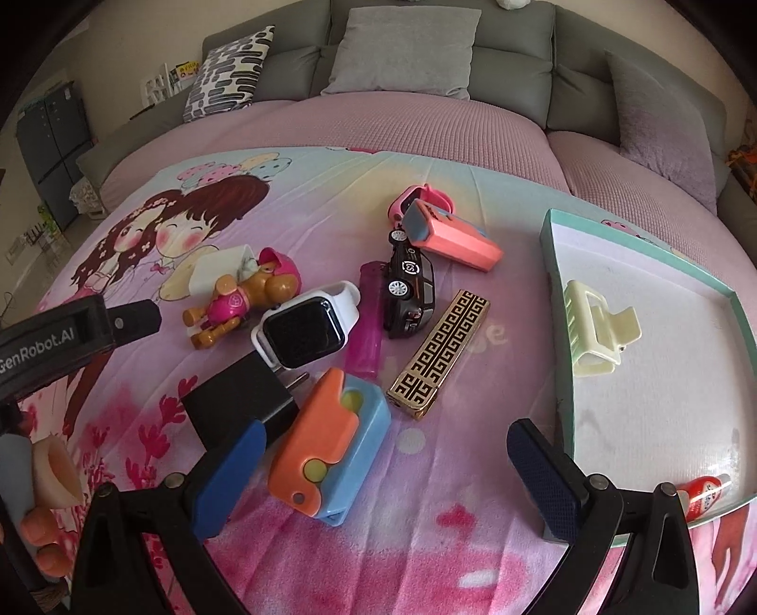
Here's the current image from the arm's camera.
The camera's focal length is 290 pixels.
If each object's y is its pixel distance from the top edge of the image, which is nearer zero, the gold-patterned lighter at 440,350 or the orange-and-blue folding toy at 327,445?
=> the gold-patterned lighter
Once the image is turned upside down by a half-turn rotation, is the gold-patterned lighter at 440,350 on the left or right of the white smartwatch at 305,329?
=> left
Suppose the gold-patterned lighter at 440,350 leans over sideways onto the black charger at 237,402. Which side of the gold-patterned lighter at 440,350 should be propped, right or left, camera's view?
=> left
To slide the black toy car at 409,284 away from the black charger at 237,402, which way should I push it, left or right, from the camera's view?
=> right
